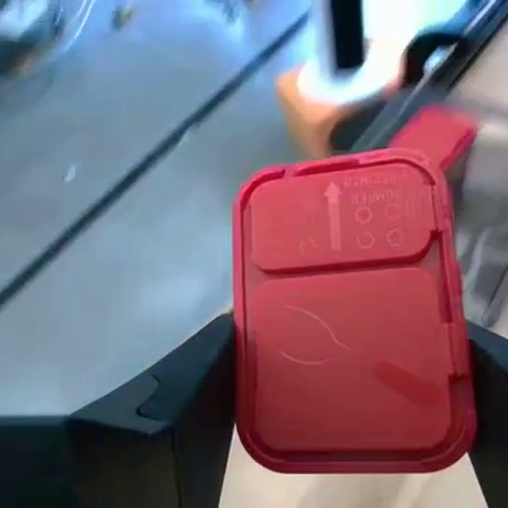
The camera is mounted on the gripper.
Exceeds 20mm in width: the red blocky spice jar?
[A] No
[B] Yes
[B]
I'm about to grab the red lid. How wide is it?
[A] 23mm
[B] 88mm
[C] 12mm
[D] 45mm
[D]
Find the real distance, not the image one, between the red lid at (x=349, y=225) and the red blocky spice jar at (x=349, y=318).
19mm
